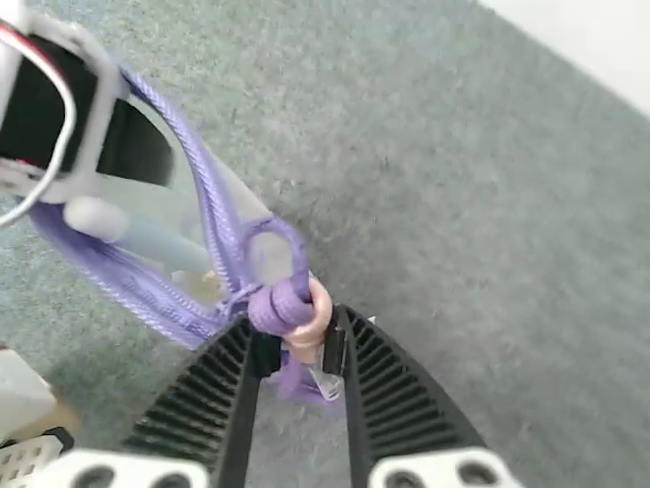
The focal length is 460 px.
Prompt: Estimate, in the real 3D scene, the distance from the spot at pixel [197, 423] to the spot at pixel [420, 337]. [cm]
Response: 25.6 cm

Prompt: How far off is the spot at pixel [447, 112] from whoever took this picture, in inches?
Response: 16.0 in

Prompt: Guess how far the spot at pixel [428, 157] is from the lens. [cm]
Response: 38.5 cm

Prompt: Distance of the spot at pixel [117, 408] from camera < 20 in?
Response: yes

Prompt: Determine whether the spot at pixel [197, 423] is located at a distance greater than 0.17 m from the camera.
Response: no

